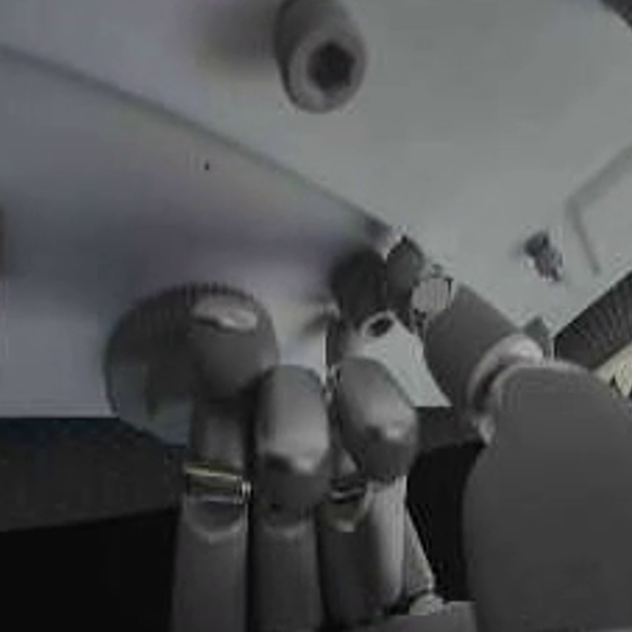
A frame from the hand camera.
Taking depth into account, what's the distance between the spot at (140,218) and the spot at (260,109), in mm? Around 39 mm.
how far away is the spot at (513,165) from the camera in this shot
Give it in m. It's roughly 0.115 m from the lens.
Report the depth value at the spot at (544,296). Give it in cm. 21.2 cm or so.
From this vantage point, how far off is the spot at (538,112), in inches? Looks like 3.8 in.
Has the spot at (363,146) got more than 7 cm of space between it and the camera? yes
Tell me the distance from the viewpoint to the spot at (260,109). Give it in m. Its depth is about 0.077 m.
